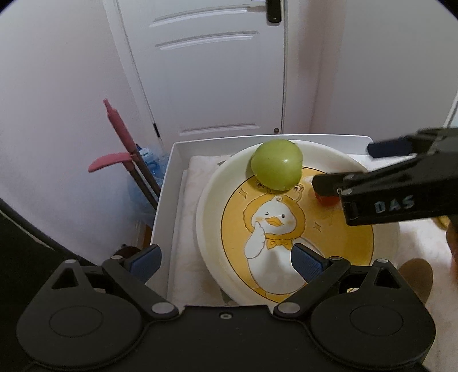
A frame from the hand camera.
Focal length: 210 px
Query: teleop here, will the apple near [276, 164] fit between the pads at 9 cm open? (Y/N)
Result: Y.
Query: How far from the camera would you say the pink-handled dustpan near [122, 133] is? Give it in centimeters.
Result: About 34 cm.
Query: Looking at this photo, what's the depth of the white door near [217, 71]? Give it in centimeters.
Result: About 96 cm.
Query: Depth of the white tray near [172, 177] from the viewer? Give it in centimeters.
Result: About 23 cm.
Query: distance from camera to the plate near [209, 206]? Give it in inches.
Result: About 8 in.
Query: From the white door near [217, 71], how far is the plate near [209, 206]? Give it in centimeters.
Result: About 100 cm.
